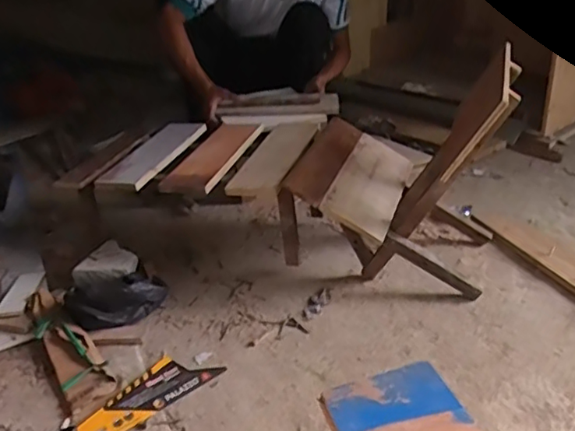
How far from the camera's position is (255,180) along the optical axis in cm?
118.9

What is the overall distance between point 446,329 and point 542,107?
983mm

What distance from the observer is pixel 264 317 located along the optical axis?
3.830 ft

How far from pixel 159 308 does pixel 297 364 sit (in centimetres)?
33.7

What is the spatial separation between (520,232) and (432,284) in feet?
0.922

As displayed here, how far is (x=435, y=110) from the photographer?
2.122 m

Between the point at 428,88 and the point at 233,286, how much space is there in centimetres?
130.7

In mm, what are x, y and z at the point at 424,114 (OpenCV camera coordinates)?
(512, -378, 2099)

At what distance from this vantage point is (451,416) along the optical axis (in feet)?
1.495

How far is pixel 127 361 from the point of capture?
1.075 metres

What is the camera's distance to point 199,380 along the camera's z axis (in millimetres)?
1019

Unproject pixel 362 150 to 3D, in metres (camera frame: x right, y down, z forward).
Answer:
(0.178, -0.154, 1.326)

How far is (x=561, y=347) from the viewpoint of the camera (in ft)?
3.382

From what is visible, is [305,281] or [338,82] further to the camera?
[338,82]

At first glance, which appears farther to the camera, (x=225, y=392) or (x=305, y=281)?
(x=305, y=281)

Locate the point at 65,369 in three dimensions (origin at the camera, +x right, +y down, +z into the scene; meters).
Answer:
(-0.422, 0.292, 1.065)

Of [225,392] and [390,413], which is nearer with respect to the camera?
[390,413]

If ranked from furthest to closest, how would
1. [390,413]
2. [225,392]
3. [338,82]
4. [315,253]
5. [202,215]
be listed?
1. [338,82]
2. [202,215]
3. [315,253]
4. [225,392]
5. [390,413]

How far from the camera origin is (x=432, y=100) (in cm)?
217.0

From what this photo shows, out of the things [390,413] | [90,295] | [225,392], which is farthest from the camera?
[90,295]

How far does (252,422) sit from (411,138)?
1.189 meters

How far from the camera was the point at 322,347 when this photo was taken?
1070 millimetres

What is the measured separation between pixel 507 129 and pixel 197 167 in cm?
104.9
